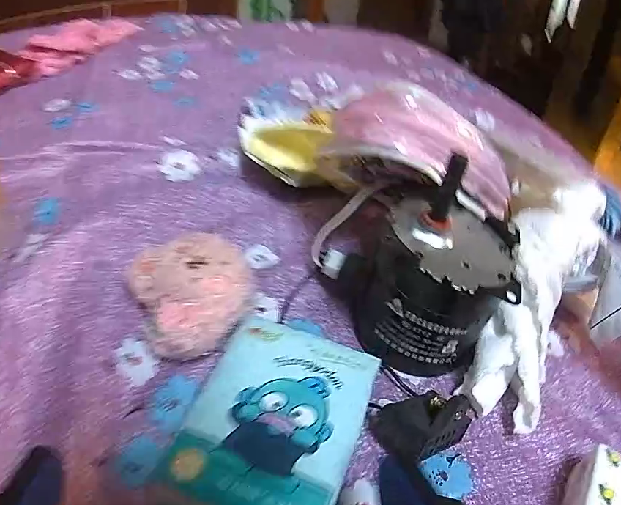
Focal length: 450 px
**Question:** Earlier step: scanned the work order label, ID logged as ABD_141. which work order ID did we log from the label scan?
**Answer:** The logged work order ID was ABD_141.

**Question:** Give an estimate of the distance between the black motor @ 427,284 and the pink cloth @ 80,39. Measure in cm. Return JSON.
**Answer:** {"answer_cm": 48.1}

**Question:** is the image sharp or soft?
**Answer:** It's fairly soft and blurry, with fine detail smeared.

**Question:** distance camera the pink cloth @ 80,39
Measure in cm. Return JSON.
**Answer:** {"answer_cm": 43.3}

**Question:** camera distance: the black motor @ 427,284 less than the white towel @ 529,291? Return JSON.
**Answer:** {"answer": true}

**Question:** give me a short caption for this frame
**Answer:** Assorted household items, including a black motor, lie on a purple floral cloth.

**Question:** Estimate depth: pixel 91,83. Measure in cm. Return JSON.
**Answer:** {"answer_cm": 38.3}

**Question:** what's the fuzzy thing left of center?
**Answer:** a pink plush toy

